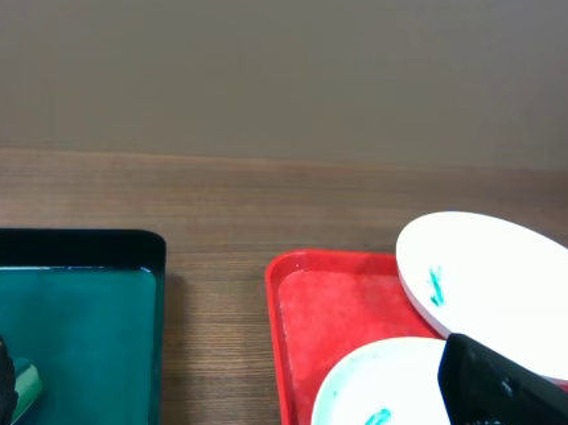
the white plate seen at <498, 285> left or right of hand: right
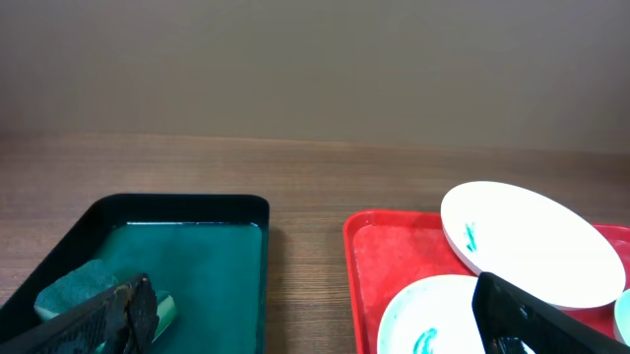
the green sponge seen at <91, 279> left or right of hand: left
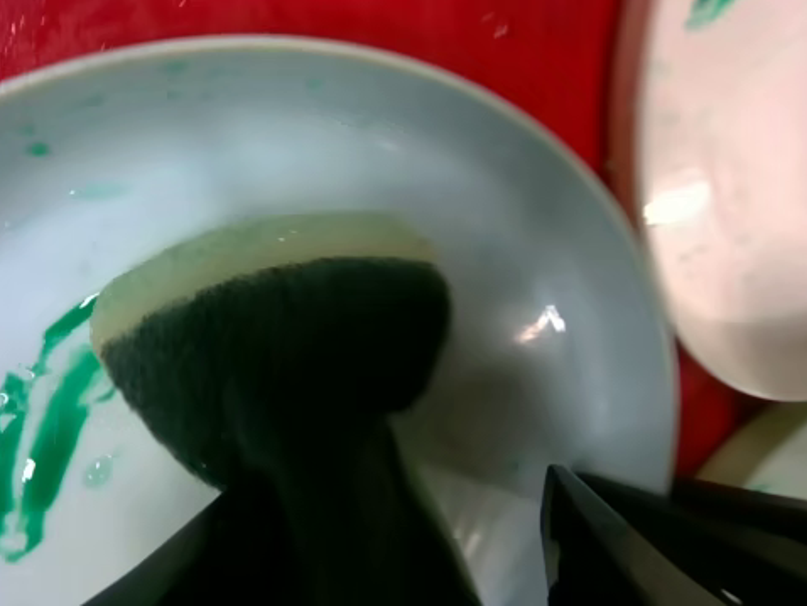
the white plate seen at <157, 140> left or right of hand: left
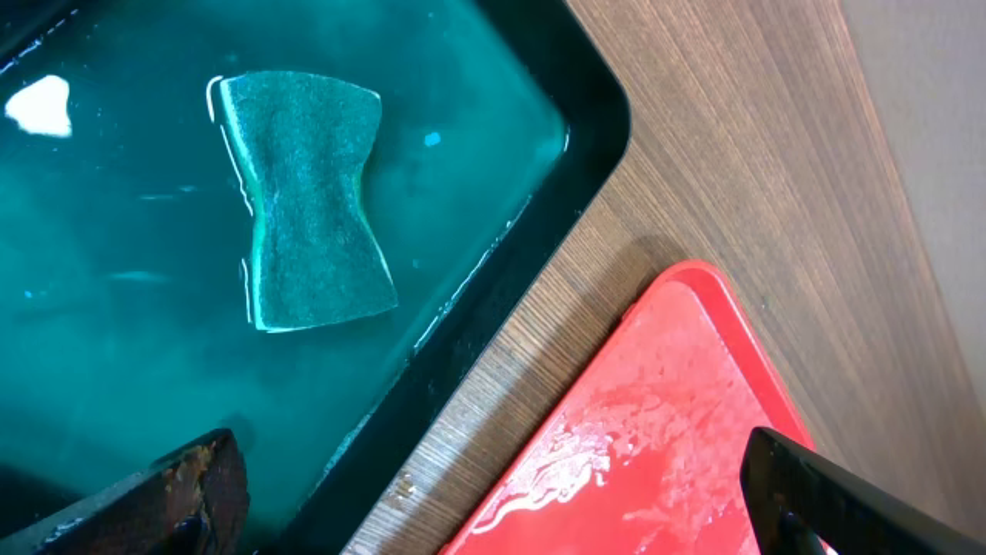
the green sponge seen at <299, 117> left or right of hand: left
